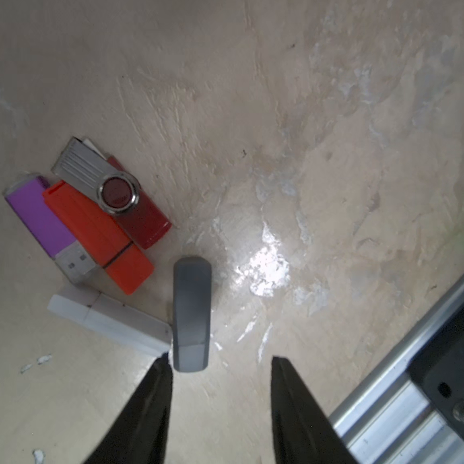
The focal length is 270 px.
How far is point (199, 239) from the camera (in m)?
0.133
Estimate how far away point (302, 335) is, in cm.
14.9
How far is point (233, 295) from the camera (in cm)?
13.9
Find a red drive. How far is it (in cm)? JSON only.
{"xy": [95, 174], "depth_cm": 11.7}
